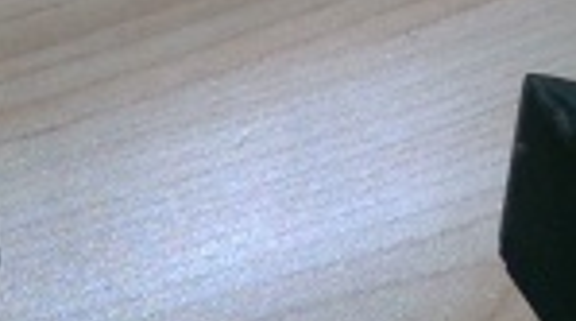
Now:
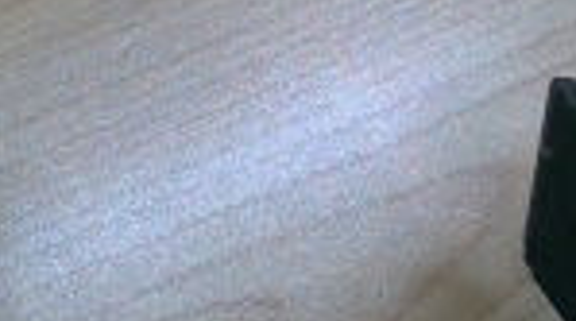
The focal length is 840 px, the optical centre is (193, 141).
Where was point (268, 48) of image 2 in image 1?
[349, 150]
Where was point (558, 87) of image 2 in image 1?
on the gripper
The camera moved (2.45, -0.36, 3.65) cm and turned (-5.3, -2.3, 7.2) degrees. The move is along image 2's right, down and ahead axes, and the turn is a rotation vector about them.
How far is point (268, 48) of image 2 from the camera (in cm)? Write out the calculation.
Same point in image 1: (349, 150)
Lens distortion: small
With the camera's turn undone = (349, 150) rotated by (5.3, 2.3, -7.2) degrees = (380, 50)
Shift in x = 380 - 268 = 112 px
Pixels from centre = 380 - 193 = 187 px
Depth = (focal length * move right - pixels from centre * move ahead) / shift = (840 * 2.45 - 187 * 3.65) / 112 = (2058 - 682.55) / 112 = 1375.45 / 112 = 12.3 cm
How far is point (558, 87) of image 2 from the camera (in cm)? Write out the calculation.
Same point in image 1: it moves with the camera, so can't triangulate
Depth by eye ≈ 8.8 cm
